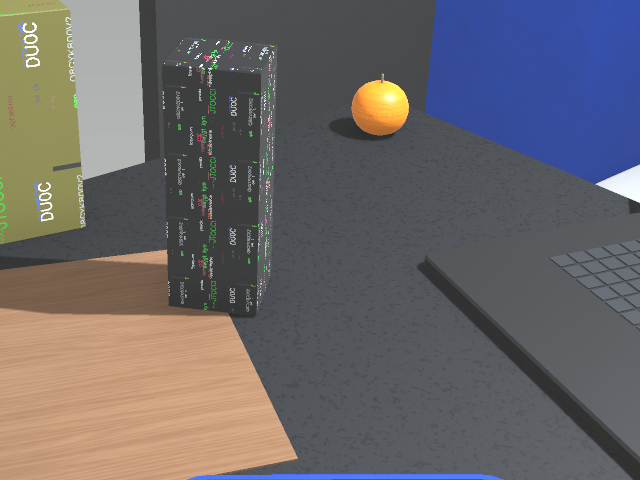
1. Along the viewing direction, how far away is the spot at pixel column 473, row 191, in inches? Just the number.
40.0
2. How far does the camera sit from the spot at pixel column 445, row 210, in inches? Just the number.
38.5
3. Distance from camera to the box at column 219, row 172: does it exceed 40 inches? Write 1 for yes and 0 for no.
0
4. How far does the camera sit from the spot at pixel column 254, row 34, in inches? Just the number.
82.6
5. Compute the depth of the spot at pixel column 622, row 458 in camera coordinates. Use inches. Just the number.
26.4
